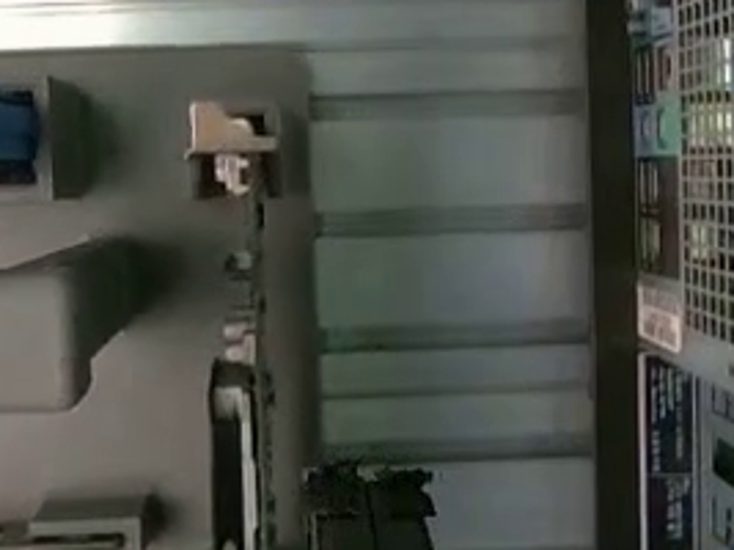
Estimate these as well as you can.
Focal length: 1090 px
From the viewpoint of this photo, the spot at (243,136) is 24 cm away.
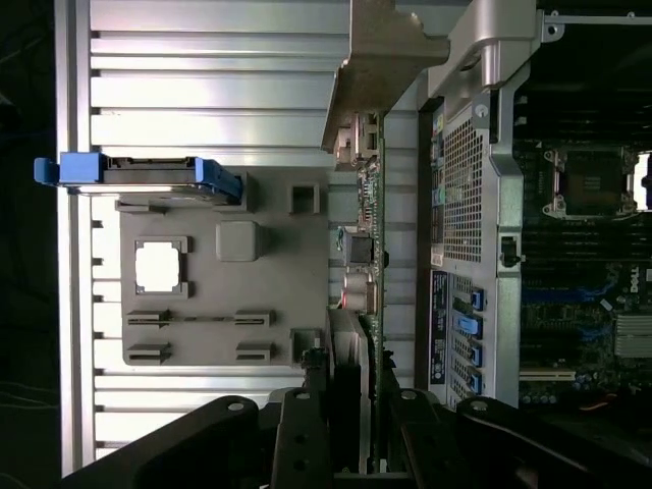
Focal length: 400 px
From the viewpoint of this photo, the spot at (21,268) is 131 cm away.
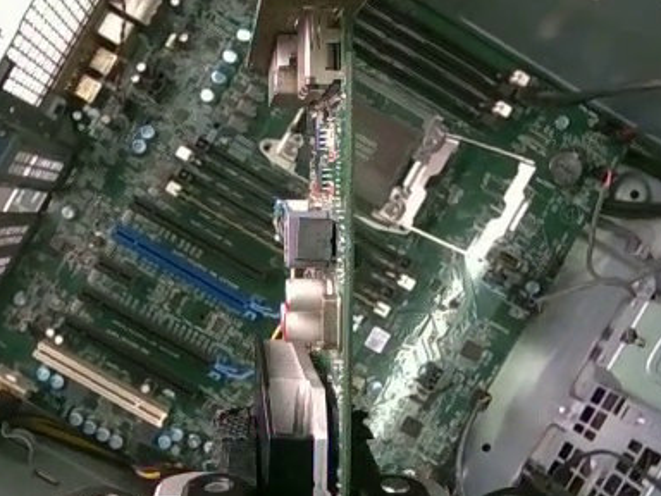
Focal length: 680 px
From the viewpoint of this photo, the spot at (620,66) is 36 cm away.
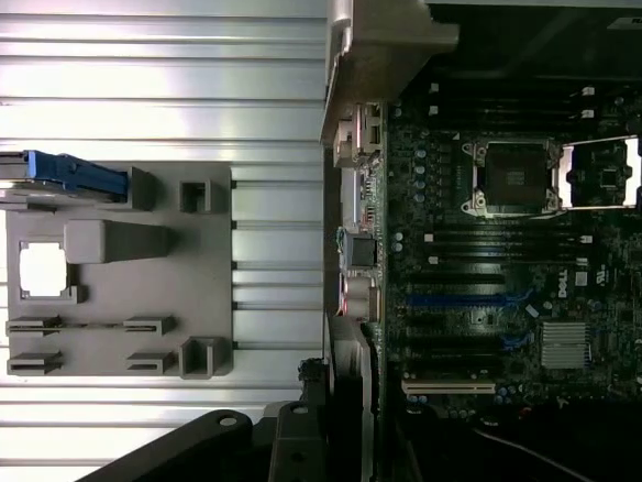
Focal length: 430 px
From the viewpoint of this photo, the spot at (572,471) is 8 cm away.
